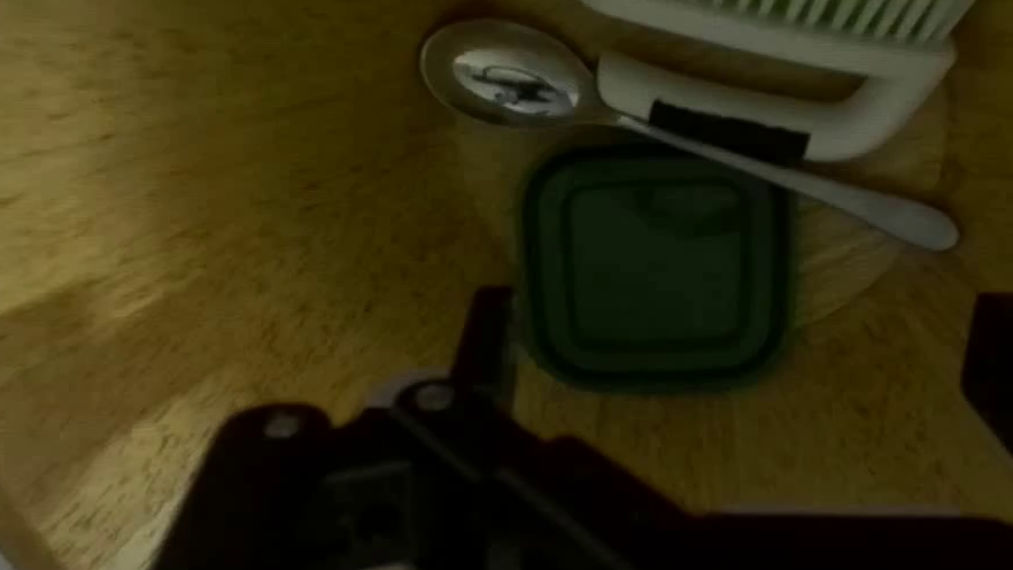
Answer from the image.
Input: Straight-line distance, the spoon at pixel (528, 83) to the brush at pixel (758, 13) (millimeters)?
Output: Approximately 73 mm
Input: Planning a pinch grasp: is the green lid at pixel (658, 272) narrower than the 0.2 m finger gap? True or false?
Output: True
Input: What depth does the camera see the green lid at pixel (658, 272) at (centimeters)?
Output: Approximately 27.8 cm
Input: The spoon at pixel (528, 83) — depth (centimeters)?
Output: Approximately 25.7 cm
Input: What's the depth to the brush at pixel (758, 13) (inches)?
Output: Approximately 8.8 in
